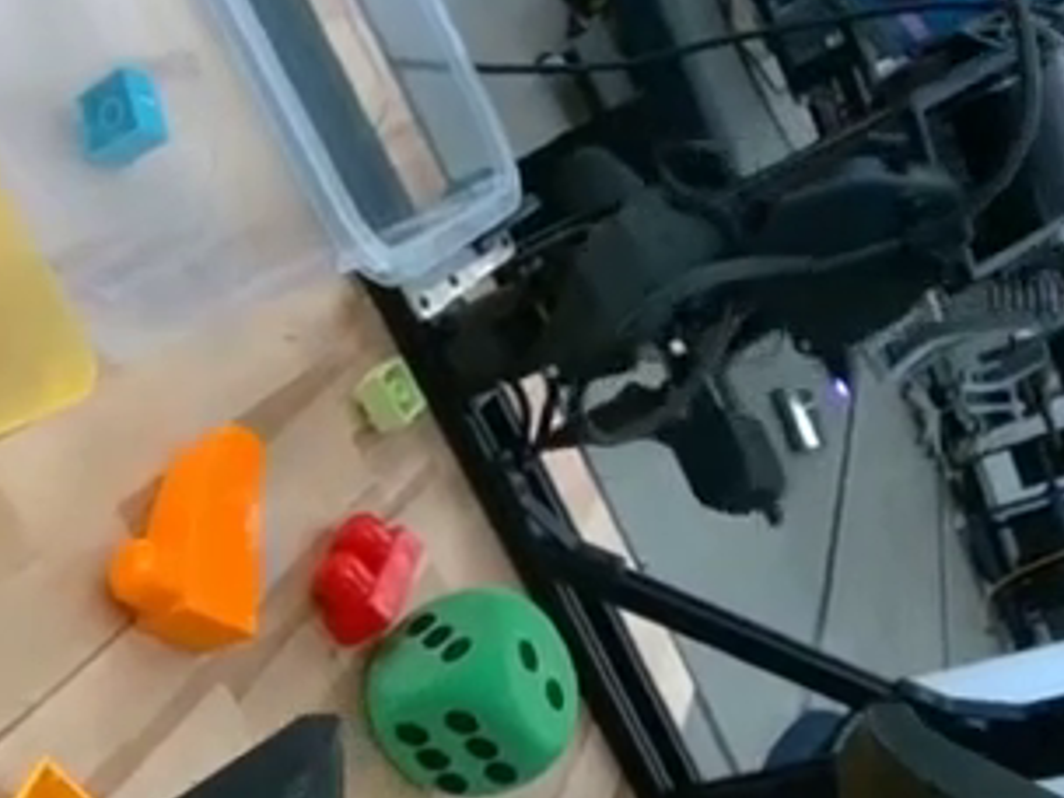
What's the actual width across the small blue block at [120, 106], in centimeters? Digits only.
4.1

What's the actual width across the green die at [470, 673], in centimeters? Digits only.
10.3

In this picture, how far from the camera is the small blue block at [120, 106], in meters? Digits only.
0.518

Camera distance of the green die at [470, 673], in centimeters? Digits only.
53.0

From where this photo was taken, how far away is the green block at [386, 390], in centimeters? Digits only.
65.2

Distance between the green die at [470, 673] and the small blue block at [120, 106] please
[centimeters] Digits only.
30.6

